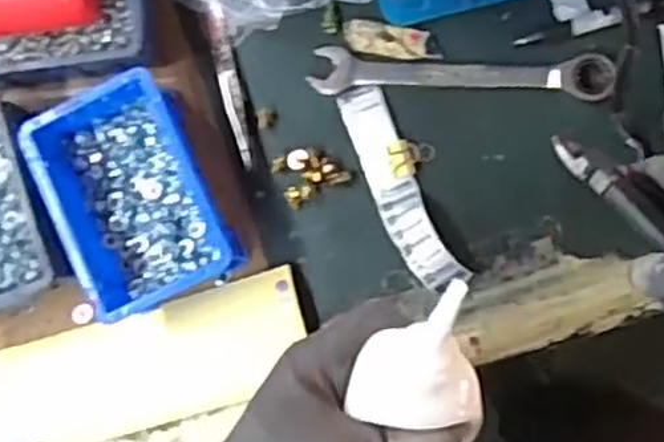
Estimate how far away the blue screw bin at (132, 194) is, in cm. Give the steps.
Edge pixels: (78, 93), (177, 298)
Physical span ≈ 15.4 cm
Span in the image = √((177 - 78)² + (298 - 93)²) = 228 px
Focal length ≈ 850 px
Distance = focal length × physical span / span in the image = 850 × 15.4 / 228 = 57.4 cm
